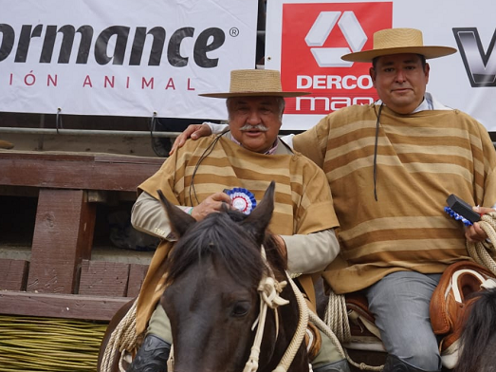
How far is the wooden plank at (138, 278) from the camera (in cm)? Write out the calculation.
Edges: (138, 264), (134, 297)
Physical size ≈ 23.8 cm
Size in pixels = √((138 − 134)² + (297 − 264)²) = 33 px
Focal length ≈ 700 px
Distance = focal length × physical size ÷ size in pixels = 700 × 23.8 ÷ 33 = 504.8 cm
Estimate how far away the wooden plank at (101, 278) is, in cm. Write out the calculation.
Edges: (79, 278), (128, 278)
Physical size ≈ 34.6 cm
Size in pixels = 128 − 79 = 49 px
Distance = focal length × physical size ÷ size in pixels = 700 × 34.6 ÷ 49 = 494.3 cm
